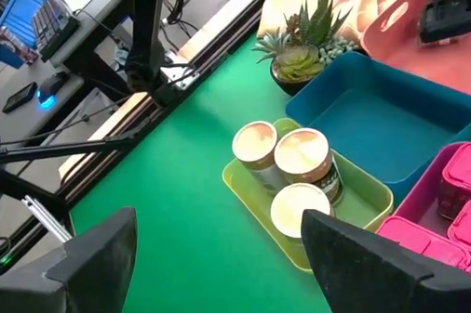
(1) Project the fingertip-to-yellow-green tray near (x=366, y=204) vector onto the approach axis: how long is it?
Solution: 23.4 centimeters
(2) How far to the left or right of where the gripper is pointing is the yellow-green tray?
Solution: Right by 20.1 centimeters
